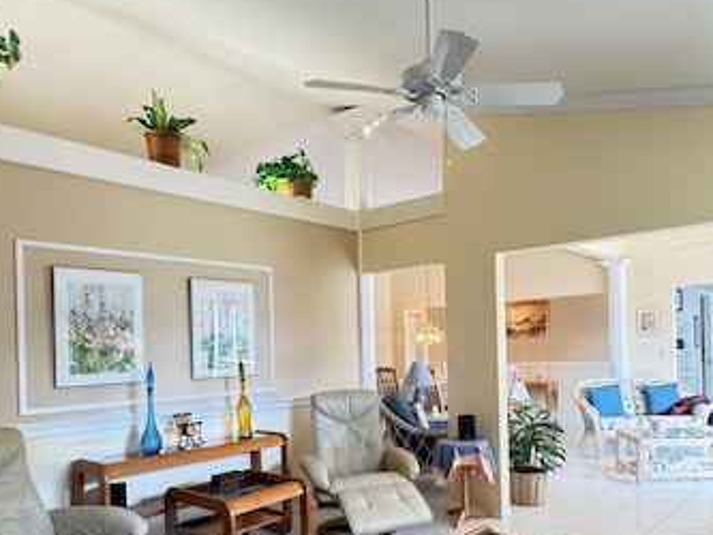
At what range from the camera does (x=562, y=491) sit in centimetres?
441

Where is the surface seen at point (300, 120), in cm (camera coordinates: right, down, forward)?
(-48, -136, 559)

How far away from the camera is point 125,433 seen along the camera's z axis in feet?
12.0

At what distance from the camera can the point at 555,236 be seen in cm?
375

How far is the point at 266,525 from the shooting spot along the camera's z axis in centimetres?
335

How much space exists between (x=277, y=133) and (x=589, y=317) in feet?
16.9

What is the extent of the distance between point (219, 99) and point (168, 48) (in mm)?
658

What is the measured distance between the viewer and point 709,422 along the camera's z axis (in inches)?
215

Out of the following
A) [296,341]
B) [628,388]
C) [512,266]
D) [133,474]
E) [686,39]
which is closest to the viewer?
[686,39]

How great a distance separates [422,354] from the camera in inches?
320

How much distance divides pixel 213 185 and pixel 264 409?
179 cm

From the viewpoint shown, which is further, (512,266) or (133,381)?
(512,266)

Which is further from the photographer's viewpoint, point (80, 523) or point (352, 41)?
point (352, 41)

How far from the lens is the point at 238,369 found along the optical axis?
424 cm

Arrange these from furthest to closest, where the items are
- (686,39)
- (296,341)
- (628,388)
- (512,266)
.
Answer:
(512,266)
(628,388)
(296,341)
(686,39)

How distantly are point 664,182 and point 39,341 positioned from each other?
397 cm

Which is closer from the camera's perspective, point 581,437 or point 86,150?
point 86,150

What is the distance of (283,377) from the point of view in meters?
4.55

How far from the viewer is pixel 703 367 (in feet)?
25.9

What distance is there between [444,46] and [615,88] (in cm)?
173

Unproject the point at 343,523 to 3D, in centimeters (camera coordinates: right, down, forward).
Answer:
(-9, 198, 388)

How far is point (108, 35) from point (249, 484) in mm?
3265

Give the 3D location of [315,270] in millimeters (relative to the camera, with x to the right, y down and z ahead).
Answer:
(-322, 75, 4880)
